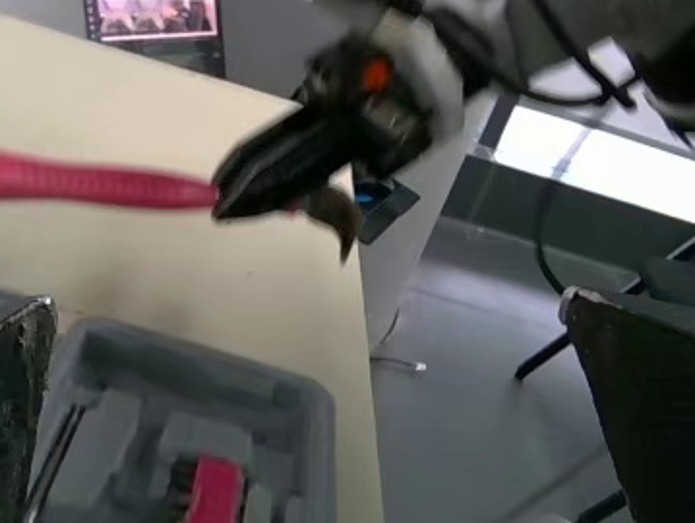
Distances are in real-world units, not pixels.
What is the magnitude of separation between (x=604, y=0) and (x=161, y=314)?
0.783ft

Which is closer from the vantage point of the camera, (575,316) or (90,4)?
(575,316)

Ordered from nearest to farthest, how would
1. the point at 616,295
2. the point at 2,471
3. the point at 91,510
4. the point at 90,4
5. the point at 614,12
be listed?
1. the point at 2,471
2. the point at 616,295
3. the point at 91,510
4. the point at 614,12
5. the point at 90,4

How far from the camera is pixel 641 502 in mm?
92

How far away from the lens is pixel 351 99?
1.062 feet

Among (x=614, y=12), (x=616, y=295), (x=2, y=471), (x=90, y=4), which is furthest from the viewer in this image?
(x=90, y=4)

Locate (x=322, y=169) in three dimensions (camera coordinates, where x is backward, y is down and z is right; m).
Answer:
(-0.340, -0.041, -0.011)

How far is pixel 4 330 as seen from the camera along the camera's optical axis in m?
0.082

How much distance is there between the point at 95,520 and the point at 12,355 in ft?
0.568

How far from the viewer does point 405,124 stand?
0.328 meters

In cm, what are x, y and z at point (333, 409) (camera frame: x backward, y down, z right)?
(-31.3, 6.0, -0.6)

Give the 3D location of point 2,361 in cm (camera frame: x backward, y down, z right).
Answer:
(-8.0, 1.1, -3.8)

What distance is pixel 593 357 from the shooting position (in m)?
0.104

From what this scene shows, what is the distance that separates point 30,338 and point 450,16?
280 millimetres

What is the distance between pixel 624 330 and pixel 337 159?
252 mm

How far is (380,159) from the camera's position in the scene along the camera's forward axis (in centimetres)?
33.8

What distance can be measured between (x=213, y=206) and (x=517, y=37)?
0.154m

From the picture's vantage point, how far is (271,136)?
0.344 m

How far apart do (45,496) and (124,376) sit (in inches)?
2.92

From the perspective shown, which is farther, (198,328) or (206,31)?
(206,31)

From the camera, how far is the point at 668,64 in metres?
0.350

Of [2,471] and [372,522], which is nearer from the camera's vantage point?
[2,471]

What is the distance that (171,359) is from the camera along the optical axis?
30.9 centimetres
